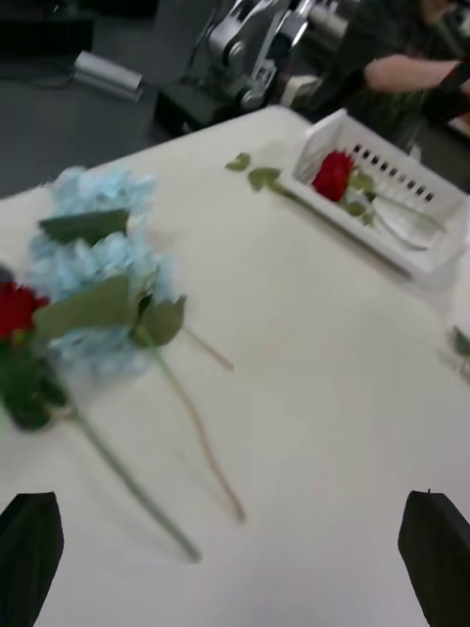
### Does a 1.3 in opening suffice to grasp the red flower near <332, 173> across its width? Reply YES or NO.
NO

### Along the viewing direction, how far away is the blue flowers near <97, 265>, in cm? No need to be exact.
37

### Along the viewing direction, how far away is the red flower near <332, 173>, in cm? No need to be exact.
75

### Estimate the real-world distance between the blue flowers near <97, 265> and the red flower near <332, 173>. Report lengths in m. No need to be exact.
0.55

